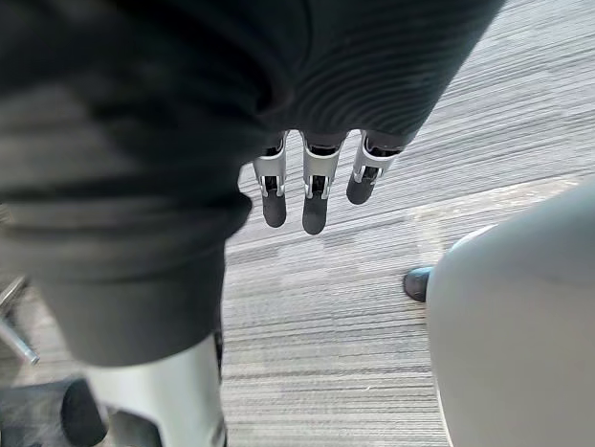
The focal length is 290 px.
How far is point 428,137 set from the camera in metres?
0.55

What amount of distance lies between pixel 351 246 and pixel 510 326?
0.41 m

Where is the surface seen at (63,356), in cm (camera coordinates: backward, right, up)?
(-80.3, -66.8, -38.0)

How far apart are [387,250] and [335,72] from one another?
506 millimetres

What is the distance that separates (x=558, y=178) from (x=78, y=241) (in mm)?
613

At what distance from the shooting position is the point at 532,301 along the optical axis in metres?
0.15

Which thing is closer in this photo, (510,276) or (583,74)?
(510,276)

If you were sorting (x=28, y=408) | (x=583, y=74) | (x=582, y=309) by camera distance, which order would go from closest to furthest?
(x=582, y=309) → (x=583, y=74) → (x=28, y=408)

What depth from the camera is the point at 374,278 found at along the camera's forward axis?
0.53m

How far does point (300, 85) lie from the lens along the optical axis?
62mm

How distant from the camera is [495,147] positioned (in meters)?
0.51

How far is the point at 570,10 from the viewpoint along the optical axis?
0.51m

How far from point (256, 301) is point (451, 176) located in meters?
0.45

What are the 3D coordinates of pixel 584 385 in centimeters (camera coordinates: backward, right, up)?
(-13.0, 13.2, -7.4)

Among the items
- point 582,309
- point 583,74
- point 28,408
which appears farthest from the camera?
point 28,408

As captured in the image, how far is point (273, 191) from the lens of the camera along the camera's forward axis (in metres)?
0.15

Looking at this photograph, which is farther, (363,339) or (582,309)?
(363,339)

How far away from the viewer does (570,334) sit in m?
0.14

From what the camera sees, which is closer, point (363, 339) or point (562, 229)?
point (562, 229)

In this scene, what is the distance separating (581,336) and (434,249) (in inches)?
15.21

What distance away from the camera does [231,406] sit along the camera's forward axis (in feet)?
1.91

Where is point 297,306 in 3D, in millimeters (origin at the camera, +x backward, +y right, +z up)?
(-577, 1, -168)

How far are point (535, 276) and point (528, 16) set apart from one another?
626 millimetres
